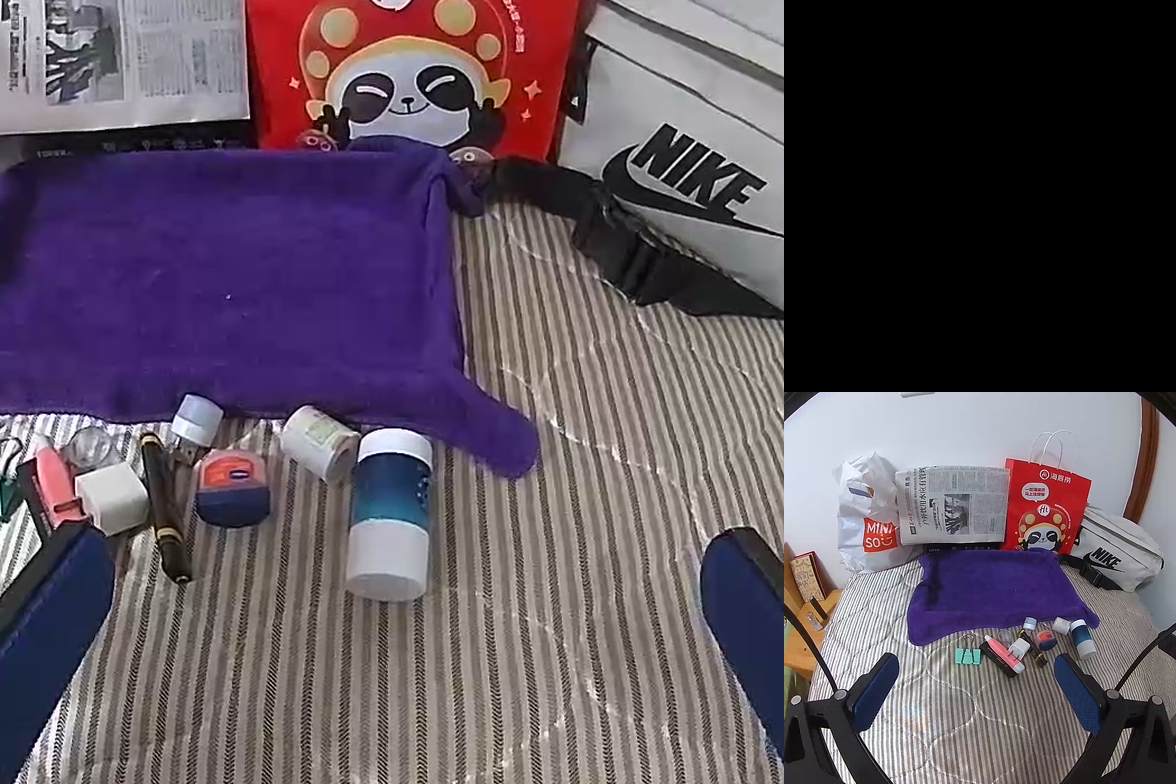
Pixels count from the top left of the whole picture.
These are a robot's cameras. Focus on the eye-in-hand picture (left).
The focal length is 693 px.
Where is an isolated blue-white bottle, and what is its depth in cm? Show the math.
Position in the image: (390, 510)
Opposite edges: (388, 602), (392, 428)
Apparent size = √((392 − 388)² + (602 − 428)²) = 174 px
True size ≈ 8.1 cm
Depth = focal length × true size ÷ apparent size = 693 × 8.1 ÷ 174 = 32.3 cm
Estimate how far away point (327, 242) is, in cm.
46.1
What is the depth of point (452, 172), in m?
0.47
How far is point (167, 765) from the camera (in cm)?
23.6
